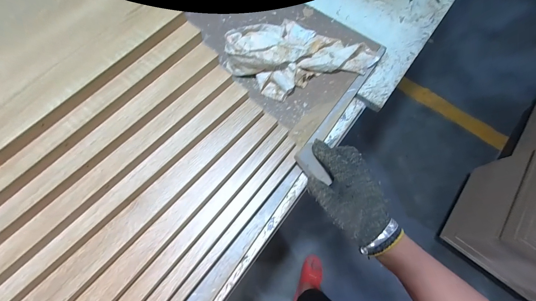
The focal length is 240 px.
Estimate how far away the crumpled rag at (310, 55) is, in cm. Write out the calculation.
Edges: (228, 31), (367, 74)
Physical size: about 26.5 cm
Size in pixels = sqrt((367 - 228)^2 + (74 - 31)^2) = 145 px
Distance from the camera = focal length * physical size / size in pixels = 240 * 26.5 / 145 = 43.9 cm
